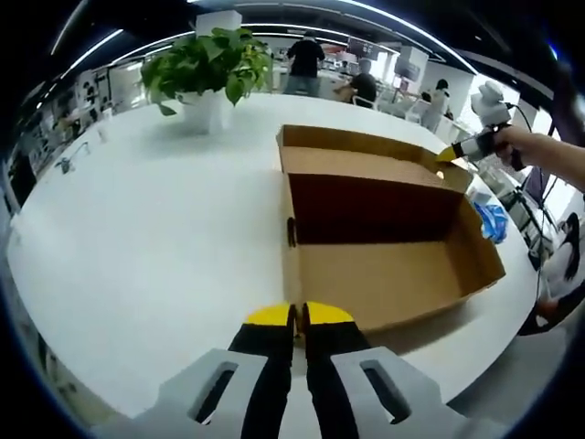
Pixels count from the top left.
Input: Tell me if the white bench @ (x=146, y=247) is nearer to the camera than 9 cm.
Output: no
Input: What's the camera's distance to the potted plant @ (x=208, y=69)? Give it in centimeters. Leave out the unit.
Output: 29.0
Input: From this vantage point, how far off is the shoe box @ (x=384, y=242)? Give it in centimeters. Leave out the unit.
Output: 24.9
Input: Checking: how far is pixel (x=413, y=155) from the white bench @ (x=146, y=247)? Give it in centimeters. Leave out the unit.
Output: 49.5
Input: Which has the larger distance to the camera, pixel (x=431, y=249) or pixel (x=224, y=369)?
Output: pixel (x=431, y=249)
